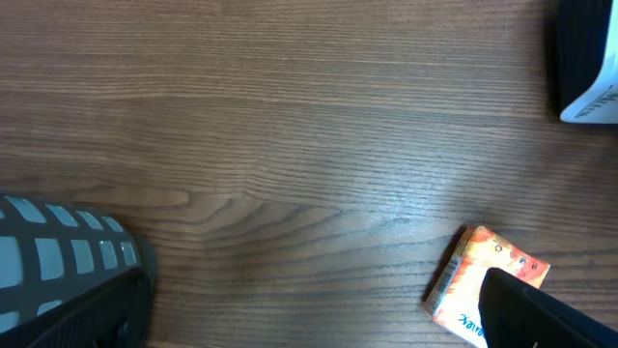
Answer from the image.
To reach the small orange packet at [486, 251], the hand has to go right.
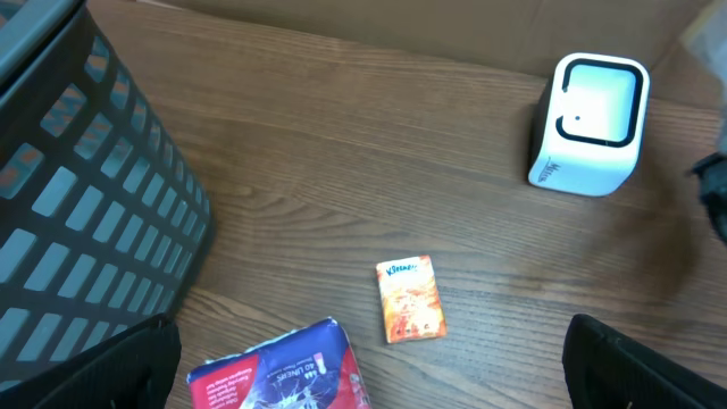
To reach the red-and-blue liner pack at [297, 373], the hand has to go left.
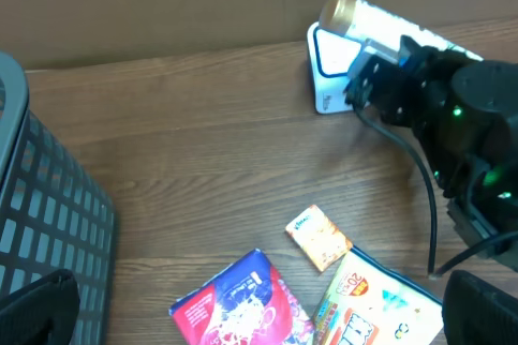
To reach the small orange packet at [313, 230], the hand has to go right.
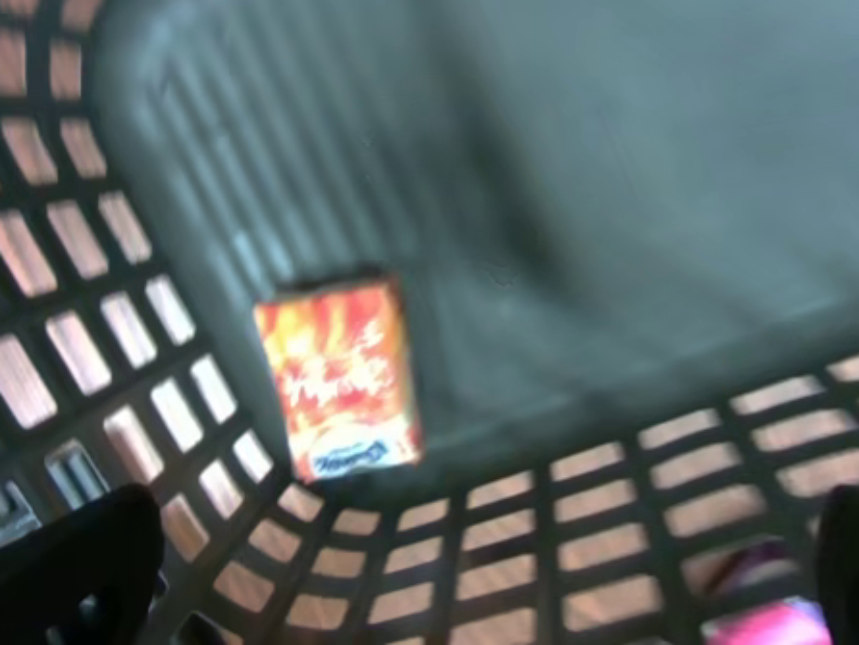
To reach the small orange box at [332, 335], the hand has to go left.
